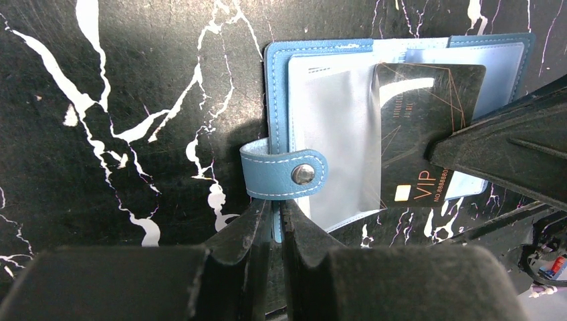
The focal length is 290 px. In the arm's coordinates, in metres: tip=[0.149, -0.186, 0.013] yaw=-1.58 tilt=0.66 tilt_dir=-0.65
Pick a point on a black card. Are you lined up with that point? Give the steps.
Black card: pixel (428, 93)
Going straight down, the gripper lands at: (271, 195)
Error right in the picture ≈ 0.077 m
Error up in the picture ≈ 0.052 m
Picture right, in the arm's axes = (cos(yaw), sin(yaw)) = (cos(-1.58), sin(-1.58)) = (-0.009, -1.000)
Picture up, in the arm's axes = (-sin(yaw), cos(yaw)) = (1.000, -0.009)
Move = error right · picture right + error up · picture up = 0.077 · (-0.009, -1.000) + 0.052 · (1.000, -0.009) = (0.051, -0.077) m
Target = tip + move = (0.149, -0.186) + (0.051, -0.077) = (0.200, -0.263) m
Distance to move = √(0.051² + (-0.077)²) = 0.092 m
Lined up (within 0.02 m)? 0.092 ≥ 0.02, so no
